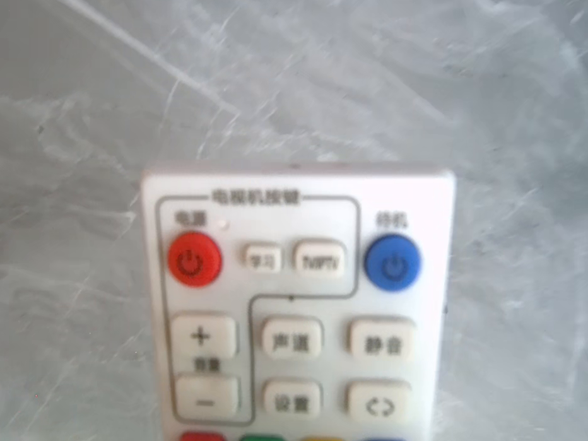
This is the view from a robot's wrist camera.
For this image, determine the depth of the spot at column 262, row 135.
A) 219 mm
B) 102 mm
A)

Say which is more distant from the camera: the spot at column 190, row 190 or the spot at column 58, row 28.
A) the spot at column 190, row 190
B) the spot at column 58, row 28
B)

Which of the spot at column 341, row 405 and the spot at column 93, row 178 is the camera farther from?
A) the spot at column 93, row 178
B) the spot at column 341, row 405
A)

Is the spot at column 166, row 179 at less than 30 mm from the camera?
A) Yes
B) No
B)

